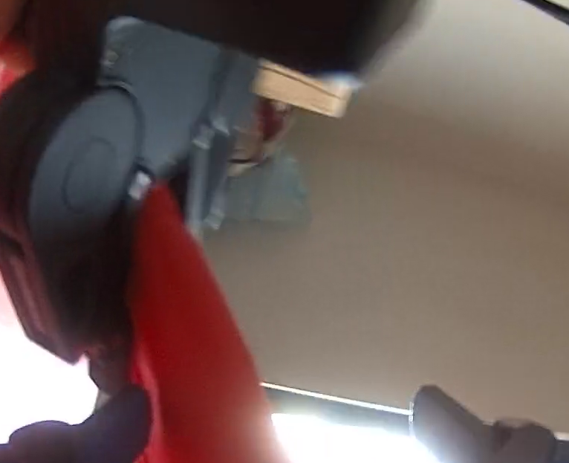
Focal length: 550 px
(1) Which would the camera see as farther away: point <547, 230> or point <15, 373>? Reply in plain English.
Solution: It's point <547, 230>.
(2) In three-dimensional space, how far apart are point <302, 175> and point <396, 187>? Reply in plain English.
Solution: They're about 31 cm apart.
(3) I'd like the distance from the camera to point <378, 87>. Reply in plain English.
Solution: Its depth is about 160 cm.
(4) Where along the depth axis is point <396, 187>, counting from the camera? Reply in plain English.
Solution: About 177 cm from the camera.
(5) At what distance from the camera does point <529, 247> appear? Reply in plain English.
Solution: About 178 cm from the camera.
